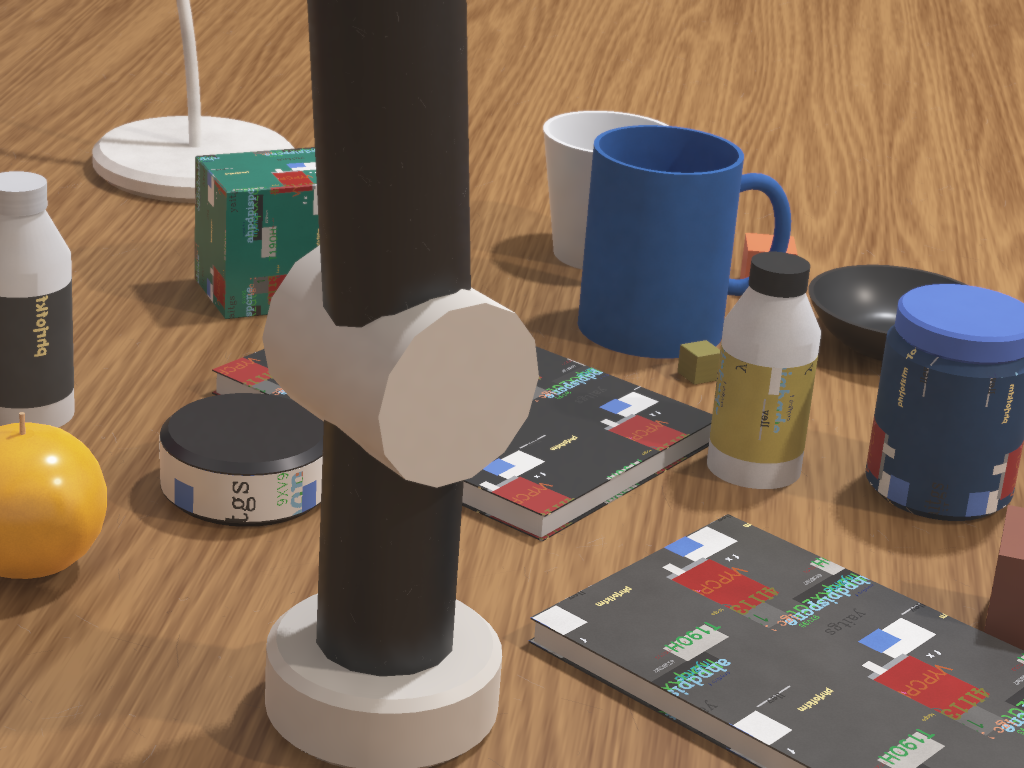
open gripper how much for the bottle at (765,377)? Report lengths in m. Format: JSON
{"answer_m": 0.049}
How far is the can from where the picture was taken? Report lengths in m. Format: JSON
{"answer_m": 1.004}
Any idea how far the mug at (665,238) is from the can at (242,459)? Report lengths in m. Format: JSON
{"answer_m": 0.315}
